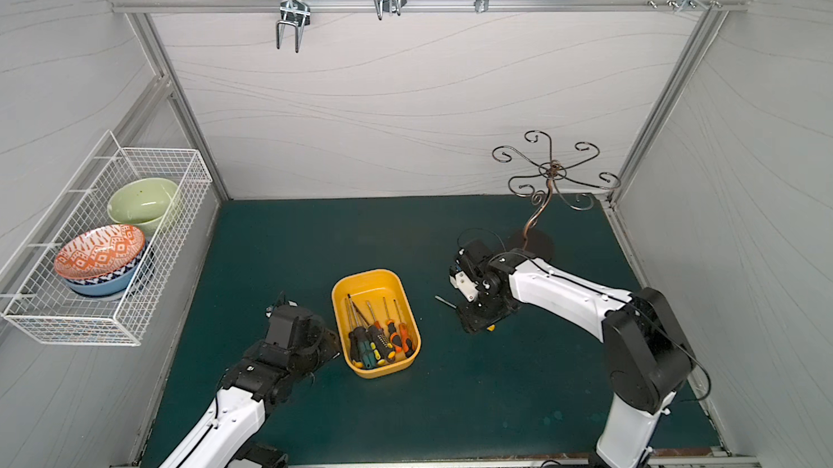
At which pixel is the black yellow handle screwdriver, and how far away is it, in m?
(355, 334), 0.920 m
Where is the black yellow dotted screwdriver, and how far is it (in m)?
(382, 342), 0.890 m
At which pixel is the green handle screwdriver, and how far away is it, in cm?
(361, 338), 90.9 cm
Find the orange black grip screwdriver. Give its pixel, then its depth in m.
(406, 345), 0.906 m
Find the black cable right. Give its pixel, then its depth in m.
(546, 463), 0.759 m
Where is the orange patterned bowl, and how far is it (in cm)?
(102, 251), 65.1 cm
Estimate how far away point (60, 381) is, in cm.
67.1
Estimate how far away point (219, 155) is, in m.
1.139
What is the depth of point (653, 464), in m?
0.788
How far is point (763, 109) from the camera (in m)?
0.770
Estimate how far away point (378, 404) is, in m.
0.852
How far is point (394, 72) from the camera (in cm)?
96.7
